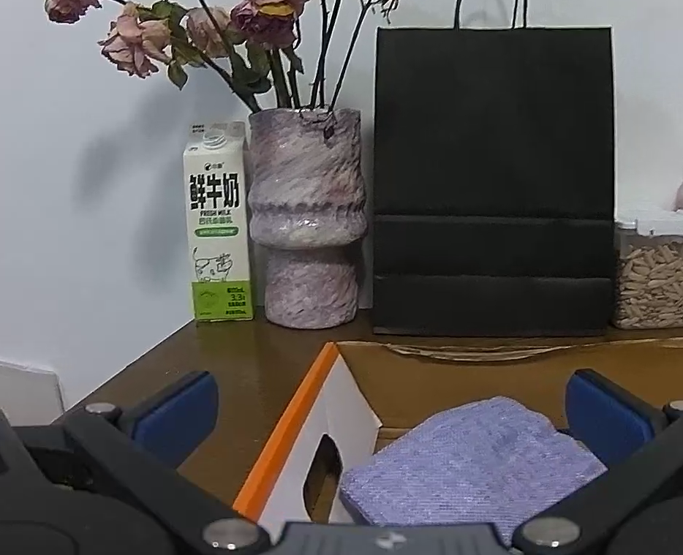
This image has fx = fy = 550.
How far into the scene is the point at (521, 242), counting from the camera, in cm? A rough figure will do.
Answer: 55 cm.
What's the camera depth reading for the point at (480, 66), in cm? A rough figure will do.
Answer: 52 cm.
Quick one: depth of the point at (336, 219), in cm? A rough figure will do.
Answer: 59 cm.
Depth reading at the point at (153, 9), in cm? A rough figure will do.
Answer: 53 cm.
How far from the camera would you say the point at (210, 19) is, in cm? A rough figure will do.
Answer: 54 cm.
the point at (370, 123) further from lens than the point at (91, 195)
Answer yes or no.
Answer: No.
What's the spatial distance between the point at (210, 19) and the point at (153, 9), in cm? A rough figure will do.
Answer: 7 cm.
